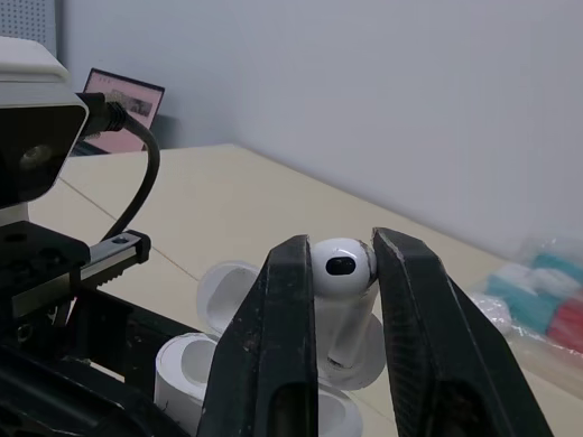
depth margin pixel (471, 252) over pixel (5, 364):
48.2 centimeters
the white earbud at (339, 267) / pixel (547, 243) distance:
52.6 centimeters
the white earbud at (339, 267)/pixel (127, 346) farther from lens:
pixel (127, 346)
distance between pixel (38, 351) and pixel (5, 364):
2.7 centimeters
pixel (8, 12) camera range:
97.8 centimeters
